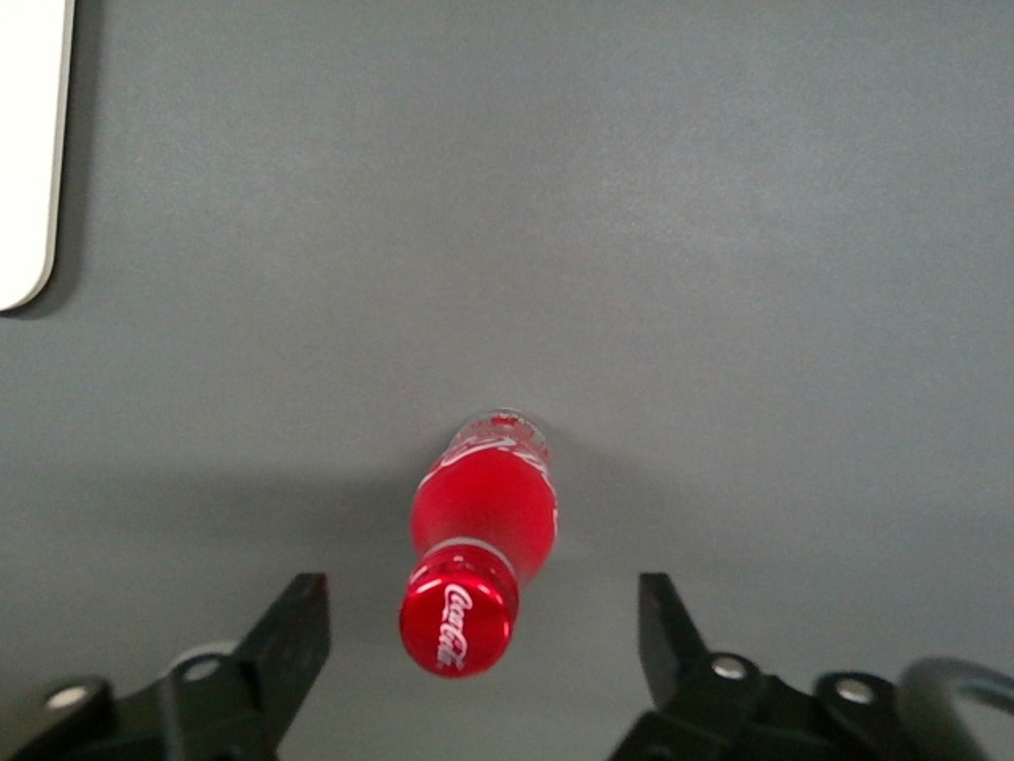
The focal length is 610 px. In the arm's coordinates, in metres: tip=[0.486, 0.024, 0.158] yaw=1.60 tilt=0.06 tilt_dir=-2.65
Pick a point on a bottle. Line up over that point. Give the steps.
Bottle: pixel (484, 506)
Going straight down, the gripper lands at: (476, 591)
Offset right in the picture ~ 0.000 m
Offset up in the picture ~ 0.015 m
Picture right, in the arm's axes = (cos(yaw), sin(yaw)) = (cos(1.60), sin(1.60)) = (-0.029, 1.000)
Picture up, in the arm's axes = (-sin(yaw), cos(yaw)) = (-1.000, -0.029)
Move = offset right * picture right + offset up * picture up = 0.000 * (-0.029, 1.000) + 0.015 * (-1.000, -0.029) = (-0.015, 0.000) m
New position = tip + move = (0.486, 0.024) + (-0.015, 0.000) = (0.471, 0.024) m
Length of the move = sqrt((-0.015)**2 + 0.000**2) = 0.015 m
Lined up before the move (within 0.02 m)? 0.015 < 0.02, so yes
